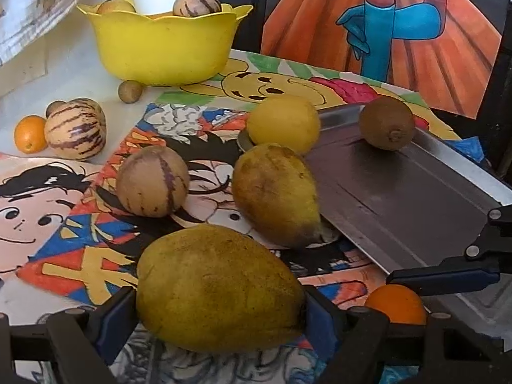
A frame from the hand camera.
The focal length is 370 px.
[request] Is a rightward move in the image the correct choice for getting from the large yellow-green fruit seen at (212,290) to the brownish striped fruit seen at (75,132)?
[reply] No
[request] To push the large yellow-green fruit seen at (212,290) away from the brownish striped fruit seen at (75,132), should I put my hand on the left or right side of the large yellow-green fruit seen at (212,290), as seen from the camera?
[reply] Left
[request] With a dark bar growing down from the image's top, would the large yellow-green fruit seen at (212,290) stay uncovered longer than the brownish striped fruit seen at (75,132)?
[reply] Yes
[request] Which wording, farther from or closer to, turns 'the brownish striped fruit seen at (75,132) is ___ the lens than the large yellow-green fruit seen at (212,290)' into a correct statement?
[reply] Farther from
[request] Does the large yellow-green fruit seen at (212,290) fail to be farther from the camera than the brownish striped fruit seen at (75,132)?
[reply] Yes
